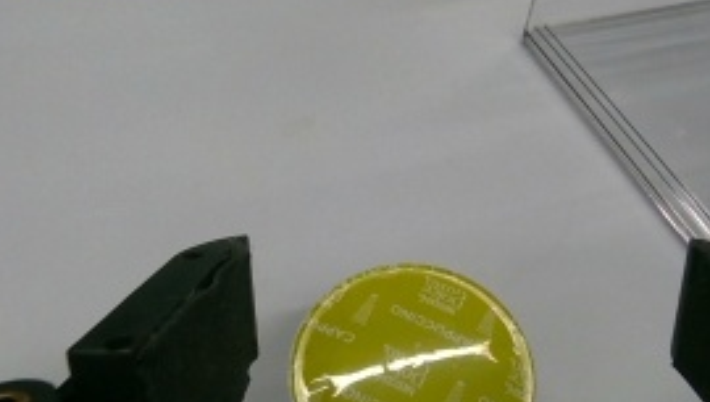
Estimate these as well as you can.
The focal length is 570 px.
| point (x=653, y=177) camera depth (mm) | 206 |
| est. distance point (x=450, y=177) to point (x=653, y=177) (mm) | 77 |
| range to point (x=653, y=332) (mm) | 166 |
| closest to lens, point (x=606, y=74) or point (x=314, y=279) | point (x=314, y=279) |
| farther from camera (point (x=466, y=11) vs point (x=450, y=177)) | point (x=466, y=11) |
